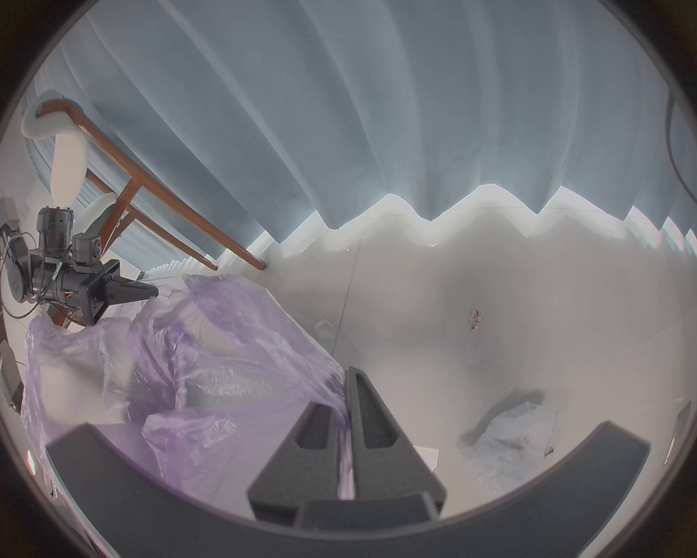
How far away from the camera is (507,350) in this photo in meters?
0.201

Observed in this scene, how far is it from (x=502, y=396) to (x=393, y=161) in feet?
1.298

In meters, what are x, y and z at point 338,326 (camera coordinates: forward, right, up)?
(0.337, -0.016, -0.084)

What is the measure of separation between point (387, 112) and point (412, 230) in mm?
230

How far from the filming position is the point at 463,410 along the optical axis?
190 millimetres

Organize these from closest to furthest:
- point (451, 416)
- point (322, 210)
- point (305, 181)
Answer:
point (451, 416), point (305, 181), point (322, 210)

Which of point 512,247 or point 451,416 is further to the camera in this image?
point 512,247

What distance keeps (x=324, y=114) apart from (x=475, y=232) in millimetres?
338

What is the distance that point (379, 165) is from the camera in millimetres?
342

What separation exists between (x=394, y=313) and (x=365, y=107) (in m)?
0.341

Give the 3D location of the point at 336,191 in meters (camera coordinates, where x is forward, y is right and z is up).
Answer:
(0.352, -0.022, 0.174)

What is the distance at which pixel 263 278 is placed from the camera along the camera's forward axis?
0.515 metres

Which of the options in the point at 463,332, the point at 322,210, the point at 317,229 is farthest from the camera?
the point at 317,229

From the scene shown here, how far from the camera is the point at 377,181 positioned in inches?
14.68

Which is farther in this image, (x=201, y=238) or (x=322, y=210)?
(x=201, y=238)

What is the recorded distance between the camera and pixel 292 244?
538 mm

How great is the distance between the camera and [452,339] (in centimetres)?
24.5

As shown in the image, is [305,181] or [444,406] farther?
[305,181]

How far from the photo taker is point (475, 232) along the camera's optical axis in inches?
12.20

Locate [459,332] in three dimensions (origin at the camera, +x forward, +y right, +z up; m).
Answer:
(0.244, 0.164, -0.077)

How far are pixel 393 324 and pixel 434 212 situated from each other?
20.9cm

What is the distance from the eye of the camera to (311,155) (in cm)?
28.3

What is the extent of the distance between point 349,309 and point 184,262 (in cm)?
117.3
